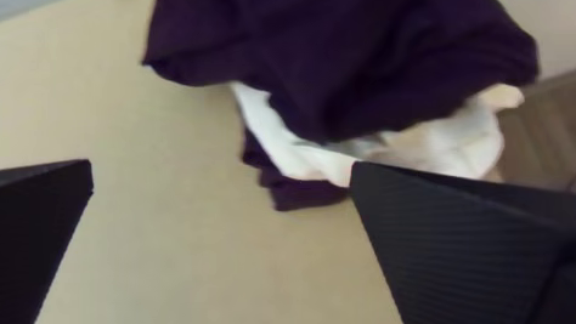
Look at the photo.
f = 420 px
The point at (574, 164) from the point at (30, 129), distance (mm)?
~1524 millimetres

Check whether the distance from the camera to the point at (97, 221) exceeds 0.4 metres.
no

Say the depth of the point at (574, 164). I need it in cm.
Somewhere near 121.6 centimetres.

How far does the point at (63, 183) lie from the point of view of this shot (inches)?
That's 3.4 inches.

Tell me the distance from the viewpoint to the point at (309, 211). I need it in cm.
30.5 centimetres, roughly.

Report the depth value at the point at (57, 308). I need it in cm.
It's about 28.8 centimetres away.

